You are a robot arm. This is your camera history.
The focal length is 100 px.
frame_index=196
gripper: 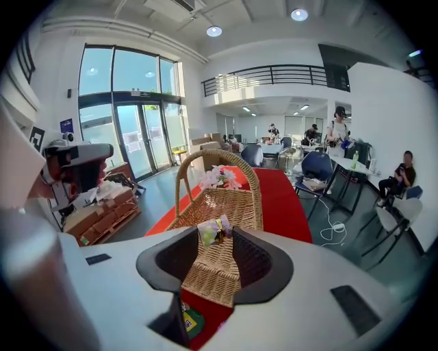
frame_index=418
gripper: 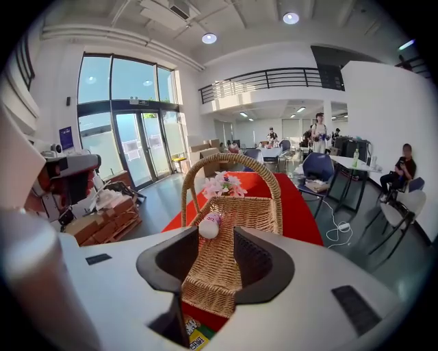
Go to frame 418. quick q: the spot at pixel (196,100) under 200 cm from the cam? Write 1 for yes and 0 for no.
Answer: 0
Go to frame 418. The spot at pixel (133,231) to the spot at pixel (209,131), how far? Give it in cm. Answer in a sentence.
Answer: A straight line from the spot at pixel (133,231) to the spot at pixel (209,131) would be 503 cm long.
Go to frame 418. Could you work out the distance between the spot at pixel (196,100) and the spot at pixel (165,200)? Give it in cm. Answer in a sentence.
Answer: The distance from the spot at pixel (196,100) to the spot at pixel (165,200) is 433 cm.
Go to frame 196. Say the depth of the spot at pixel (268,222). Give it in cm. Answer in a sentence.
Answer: The estimated depth of the spot at pixel (268,222) from the camera is 41 cm.
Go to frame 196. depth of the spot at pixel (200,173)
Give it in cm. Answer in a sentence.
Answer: The camera sees the spot at pixel (200,173) at a depth of 294 cm.
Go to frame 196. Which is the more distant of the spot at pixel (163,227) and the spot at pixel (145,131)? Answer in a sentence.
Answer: Between the spot at pixel (163,227) and the spot at pixel (145,131), the one lying at greater depth is the spot at pixel (145,131).
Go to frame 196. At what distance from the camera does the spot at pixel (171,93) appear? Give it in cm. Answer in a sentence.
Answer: The spot at pixel (171,93) is at a depth of 315 cm.
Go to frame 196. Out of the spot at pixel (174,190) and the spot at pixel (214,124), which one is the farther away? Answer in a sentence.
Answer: Of the two, the spot at pixel (174,190) and the spot at pixel (214,124), the farther is the spot at pixel (214,124).
